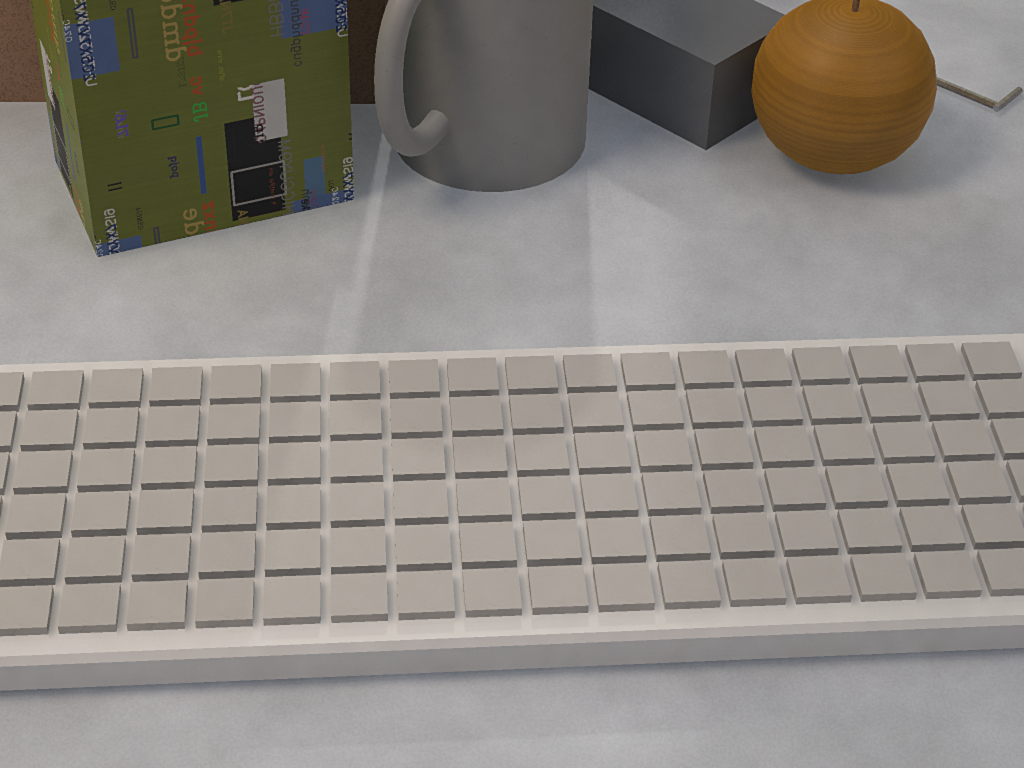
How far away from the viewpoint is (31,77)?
2.542 ft

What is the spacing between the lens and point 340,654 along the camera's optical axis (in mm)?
551

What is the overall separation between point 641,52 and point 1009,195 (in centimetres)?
15.1

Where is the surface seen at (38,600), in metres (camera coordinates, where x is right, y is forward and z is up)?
(-0.134, 0.556, -0.061)

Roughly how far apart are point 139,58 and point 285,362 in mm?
116

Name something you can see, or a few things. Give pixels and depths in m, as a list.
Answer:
- block (680, 62): 0.753 m
- hex key (978, 97): 0.795 m

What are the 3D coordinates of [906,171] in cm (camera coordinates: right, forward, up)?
(15.2, 75.8, 8.2)

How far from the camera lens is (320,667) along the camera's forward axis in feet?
1.817

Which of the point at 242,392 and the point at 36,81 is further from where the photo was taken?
the point at 36,81

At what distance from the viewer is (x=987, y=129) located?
30.77 inches

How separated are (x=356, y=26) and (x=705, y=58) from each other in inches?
5.34

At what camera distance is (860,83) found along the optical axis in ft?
2.332

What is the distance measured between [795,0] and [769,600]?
0.375 metres

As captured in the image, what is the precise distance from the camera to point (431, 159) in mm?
741

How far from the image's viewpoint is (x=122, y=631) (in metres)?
0.552

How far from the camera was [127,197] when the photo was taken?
69.4 centimetres

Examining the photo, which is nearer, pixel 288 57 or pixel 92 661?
pixel 92 661

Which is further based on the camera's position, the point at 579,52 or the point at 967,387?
the point at 579,52
